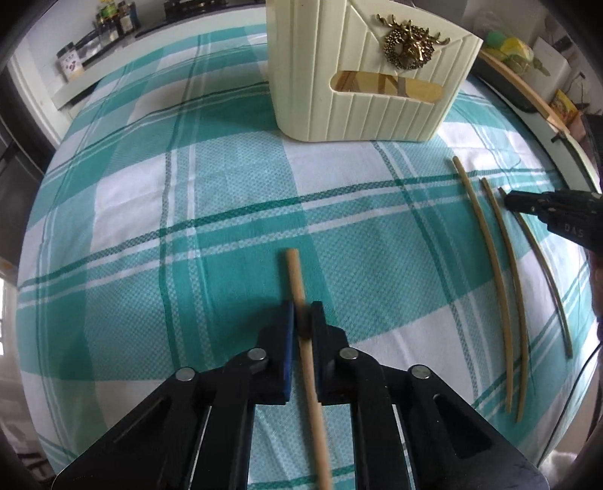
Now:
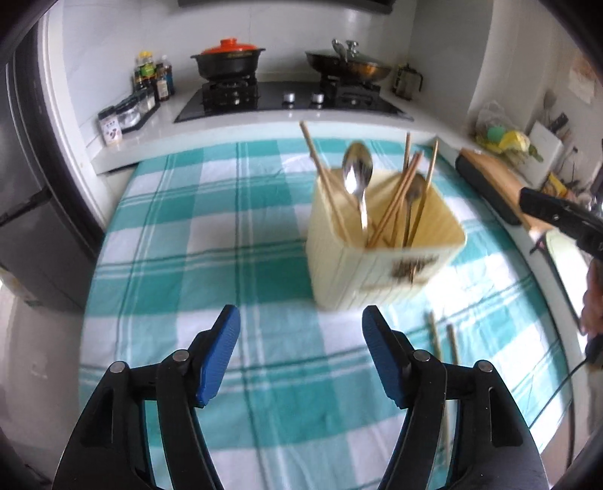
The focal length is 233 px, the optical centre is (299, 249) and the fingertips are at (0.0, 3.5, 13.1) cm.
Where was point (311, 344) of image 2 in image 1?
[273, 182]
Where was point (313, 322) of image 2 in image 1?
[276, 153]
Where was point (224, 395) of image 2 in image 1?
[130, 278]
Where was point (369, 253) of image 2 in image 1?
out of view
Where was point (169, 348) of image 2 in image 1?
[85, 228]
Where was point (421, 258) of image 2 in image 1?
[423, 28]
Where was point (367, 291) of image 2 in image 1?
[351, 92]
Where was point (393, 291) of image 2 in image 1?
[394, 102]
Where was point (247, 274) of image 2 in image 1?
[190, 120]
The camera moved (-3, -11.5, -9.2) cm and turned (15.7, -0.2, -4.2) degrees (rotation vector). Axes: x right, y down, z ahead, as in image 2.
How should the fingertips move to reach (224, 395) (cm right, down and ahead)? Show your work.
In image 1: (130, 278)
Lens distortion: noticeable, but triangulation still works here
Corrected for the turn = (130, 278) rotated by (-15.7, 0.2, 4.2) degrees = (116, 333)
Shift in x = 116 - 224 = -108 px
Pixels from centre = 116 - 299 = -183 px
Depth = (focal length * move right - pixels from centre * move ahead) / shift = (233 * (-3) - (-183) * (-9.2)) / (-108) = (-699 - 1683.6) / (-108) = -2382.6 / (-108) = 22.1 cm
Right of the camera ~ -8.6 cm
Down from the camera ~ 16.8 cm
Offset = (right, down, depth) - fingertips = (-8.6, 16.8, 22.1) - (0.0, 3.5, 13.1) = (-8.6, 13.3, 9.0) cm
If I closed now, would that point be between the fingertips? no
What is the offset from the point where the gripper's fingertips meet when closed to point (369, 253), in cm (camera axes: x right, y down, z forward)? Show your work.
In image 1: out of view, so can't triangulate
Estimated depth ~ 18.8 cm
Right of the camera ~ 5.8 cm
Down from the camera ~ 0.3 cm
Offset = (right, down, depth) - fingertips = (5.8, 0.3, 18.8) - (0.0, 3.5, 13.1) = (5.8, -3.2, 5.7) cm
If I closed now, would that point be between the fingertips? no
